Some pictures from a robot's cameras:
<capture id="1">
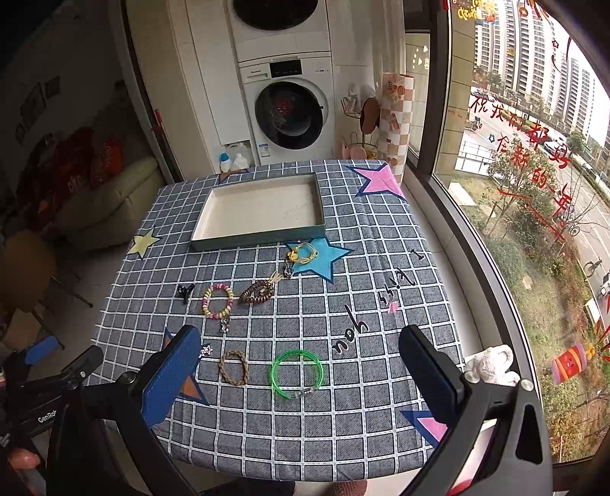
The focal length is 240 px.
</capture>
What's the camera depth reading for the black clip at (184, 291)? Roughly 16.0 inches from the viewpoint.
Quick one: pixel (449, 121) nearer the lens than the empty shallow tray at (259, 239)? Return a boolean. false
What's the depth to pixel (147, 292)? Roughly 16.5 inches from the viewpoint.
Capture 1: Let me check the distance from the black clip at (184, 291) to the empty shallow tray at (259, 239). Approximately 7.1 inches.
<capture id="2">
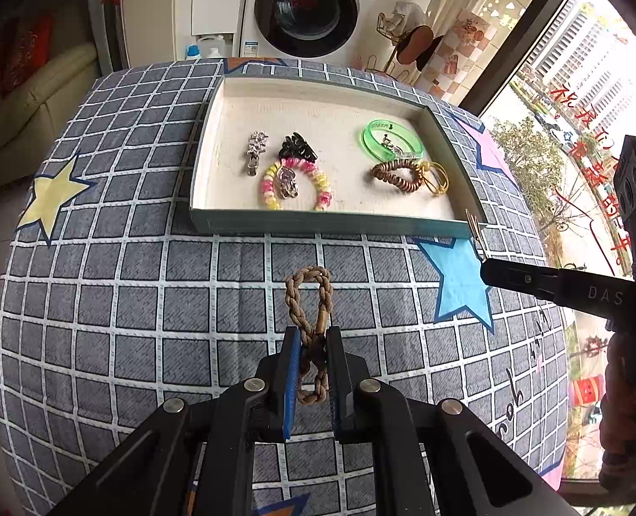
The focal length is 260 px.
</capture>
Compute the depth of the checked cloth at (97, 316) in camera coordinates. Approximately 6.0 inches.
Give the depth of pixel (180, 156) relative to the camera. It's roughly 8.9 inches from the lens.
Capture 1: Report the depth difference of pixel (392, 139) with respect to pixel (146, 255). 22.0 inches farther.
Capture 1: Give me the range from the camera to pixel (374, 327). Its depth is about 13.0 inches.
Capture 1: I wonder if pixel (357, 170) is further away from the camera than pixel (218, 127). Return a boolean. false
